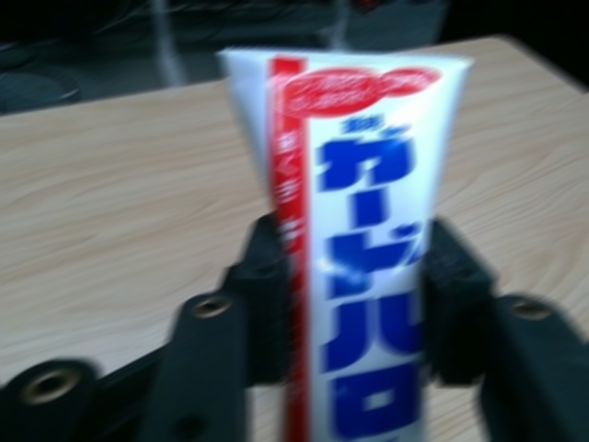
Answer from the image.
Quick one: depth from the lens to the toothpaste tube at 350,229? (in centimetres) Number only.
8.3
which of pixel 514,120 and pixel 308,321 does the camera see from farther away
pixel 514,120
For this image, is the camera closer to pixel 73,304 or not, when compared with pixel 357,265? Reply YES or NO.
NO
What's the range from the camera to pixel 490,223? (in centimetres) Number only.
35.7
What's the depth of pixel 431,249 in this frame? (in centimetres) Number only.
8.5
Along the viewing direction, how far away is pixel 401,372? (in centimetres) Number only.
8.3
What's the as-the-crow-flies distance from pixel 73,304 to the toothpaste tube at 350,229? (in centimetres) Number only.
26.1
